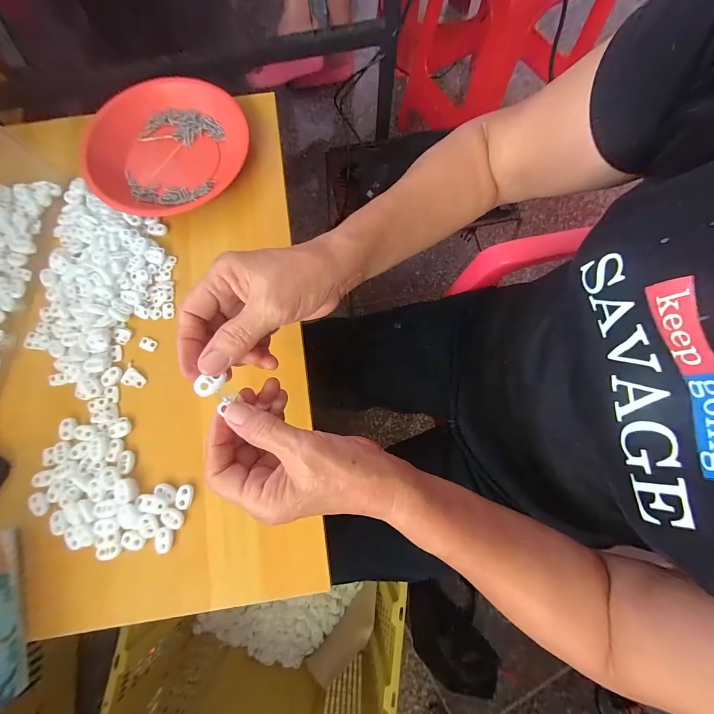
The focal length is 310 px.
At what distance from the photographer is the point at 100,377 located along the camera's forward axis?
325 mm

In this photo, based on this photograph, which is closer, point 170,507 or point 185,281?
point 170,507

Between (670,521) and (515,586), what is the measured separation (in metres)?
0.112

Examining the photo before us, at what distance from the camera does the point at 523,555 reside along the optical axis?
0.770 ft

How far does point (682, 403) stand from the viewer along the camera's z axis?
6.86 inches

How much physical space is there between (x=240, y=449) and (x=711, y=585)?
27.5 centimetres

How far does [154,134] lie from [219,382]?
0.397 meters

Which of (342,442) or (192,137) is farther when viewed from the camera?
(192,137)

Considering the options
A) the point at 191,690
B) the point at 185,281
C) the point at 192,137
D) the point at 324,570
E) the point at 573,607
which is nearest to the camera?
the point at 573,607

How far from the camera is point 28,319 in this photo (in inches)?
13.51

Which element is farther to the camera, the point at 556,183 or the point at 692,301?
the point at 556,183

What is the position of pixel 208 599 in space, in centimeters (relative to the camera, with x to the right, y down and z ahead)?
(-13.6, 22.3, 28.3)

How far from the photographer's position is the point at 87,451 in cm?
30.8

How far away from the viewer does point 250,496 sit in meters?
0.196

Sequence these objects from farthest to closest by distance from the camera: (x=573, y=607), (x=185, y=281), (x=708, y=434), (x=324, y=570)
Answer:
(x=185, y=281), (x=324, y=570), (x=573, y=607), (x=708, y=434)

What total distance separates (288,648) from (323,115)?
1523 mm

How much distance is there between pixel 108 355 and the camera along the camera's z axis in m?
0.331

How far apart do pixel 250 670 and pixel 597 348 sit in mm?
854

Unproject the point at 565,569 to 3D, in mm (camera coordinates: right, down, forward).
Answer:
(158, 161, 234)

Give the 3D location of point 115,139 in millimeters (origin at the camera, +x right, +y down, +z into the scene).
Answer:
(-307, -277, 391)

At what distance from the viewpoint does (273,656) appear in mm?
645

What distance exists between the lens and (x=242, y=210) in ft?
1.233

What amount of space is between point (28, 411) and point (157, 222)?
0.808 feet
